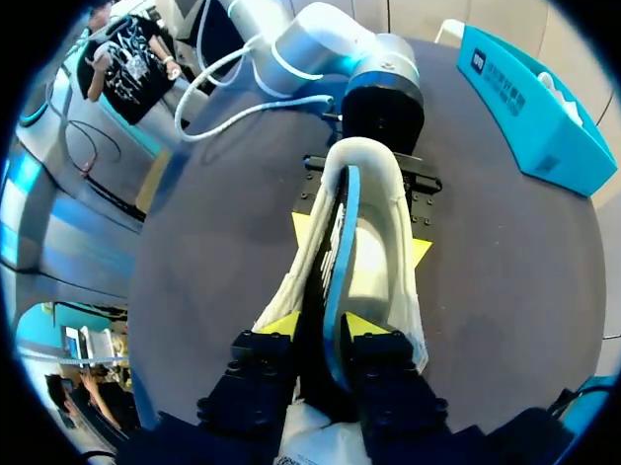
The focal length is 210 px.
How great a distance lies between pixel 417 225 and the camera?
15.6 centimetres

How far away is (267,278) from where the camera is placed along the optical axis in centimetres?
21.3

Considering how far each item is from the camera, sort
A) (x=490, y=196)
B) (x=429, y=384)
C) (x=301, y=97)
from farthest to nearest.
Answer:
(x=301, y=97)
(x=490, y=196)
(x=429, y=384)

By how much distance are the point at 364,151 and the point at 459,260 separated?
6.41 inches

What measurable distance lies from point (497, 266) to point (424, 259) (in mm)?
98

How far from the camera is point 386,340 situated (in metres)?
0.077

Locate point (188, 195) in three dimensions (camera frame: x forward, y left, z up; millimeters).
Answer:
(288, 197, 59)

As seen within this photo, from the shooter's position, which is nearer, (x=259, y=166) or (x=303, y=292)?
(x=303, y=292)

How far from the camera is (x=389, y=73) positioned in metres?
0.120

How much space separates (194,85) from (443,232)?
0.351m

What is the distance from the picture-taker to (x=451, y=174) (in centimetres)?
20.9

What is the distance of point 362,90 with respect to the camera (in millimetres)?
122

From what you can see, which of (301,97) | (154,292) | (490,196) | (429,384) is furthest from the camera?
(301,97)

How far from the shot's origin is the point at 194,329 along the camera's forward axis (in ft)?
0.690

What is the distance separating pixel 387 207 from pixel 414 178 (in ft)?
0.244

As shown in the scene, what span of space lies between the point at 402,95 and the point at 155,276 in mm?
373

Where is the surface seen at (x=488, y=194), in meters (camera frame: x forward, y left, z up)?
(0.188, -0.223, 0.050)

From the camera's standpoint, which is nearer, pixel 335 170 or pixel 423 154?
pixel 335 170

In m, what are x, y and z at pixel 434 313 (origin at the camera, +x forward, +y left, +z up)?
(0.164, -0.120, -0.078)

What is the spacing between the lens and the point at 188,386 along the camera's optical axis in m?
0.184

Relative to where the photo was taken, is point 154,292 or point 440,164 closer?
point 440,164

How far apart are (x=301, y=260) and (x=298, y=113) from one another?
0.280 meters

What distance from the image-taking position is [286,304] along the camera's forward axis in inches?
4.48
